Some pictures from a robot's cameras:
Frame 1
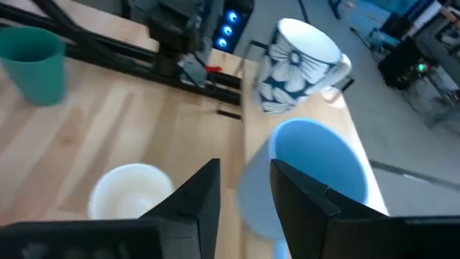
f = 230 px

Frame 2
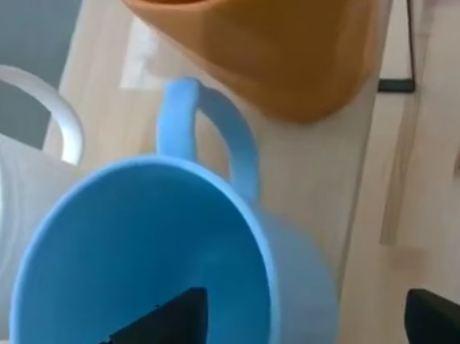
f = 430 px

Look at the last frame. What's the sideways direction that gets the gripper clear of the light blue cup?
right
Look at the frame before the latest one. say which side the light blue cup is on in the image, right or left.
right
